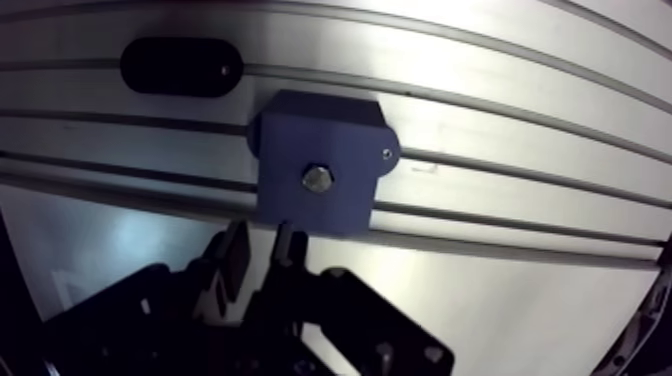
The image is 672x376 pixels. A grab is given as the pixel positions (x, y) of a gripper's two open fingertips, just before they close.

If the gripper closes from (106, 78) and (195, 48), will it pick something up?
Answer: No

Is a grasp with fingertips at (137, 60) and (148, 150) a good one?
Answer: No

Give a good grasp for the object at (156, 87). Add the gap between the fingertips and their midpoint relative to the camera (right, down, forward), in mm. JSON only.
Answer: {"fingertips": [[171, 17], [180, 111]], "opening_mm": 76, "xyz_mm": [-121, -103, 267]}

